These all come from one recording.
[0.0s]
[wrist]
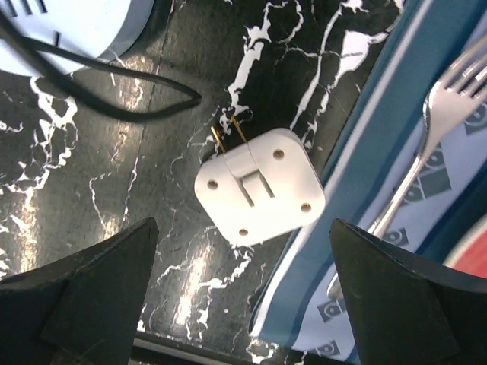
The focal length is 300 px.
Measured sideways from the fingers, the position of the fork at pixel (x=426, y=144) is 3.9 in to the right.
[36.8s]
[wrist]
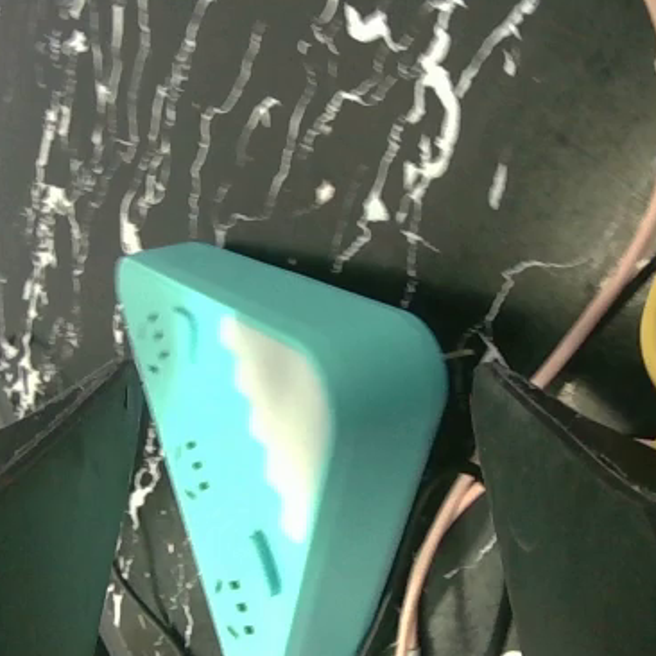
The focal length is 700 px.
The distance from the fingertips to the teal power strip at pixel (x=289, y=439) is 0.7 in.
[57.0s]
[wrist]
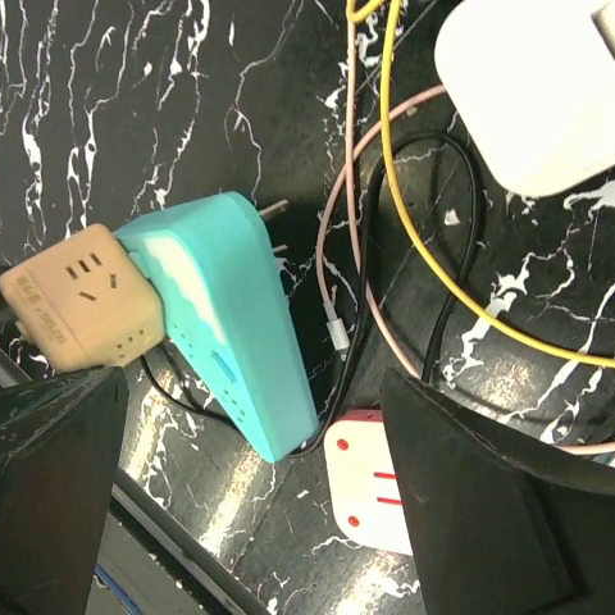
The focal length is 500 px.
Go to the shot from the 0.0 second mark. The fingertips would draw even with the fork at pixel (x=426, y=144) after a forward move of 1.5 in.
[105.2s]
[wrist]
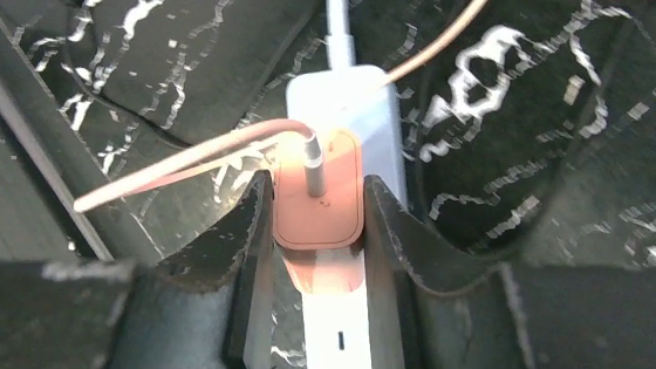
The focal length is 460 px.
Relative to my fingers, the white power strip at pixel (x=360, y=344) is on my right.
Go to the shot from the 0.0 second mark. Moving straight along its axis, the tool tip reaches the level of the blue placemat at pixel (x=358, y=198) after 1.1 in.
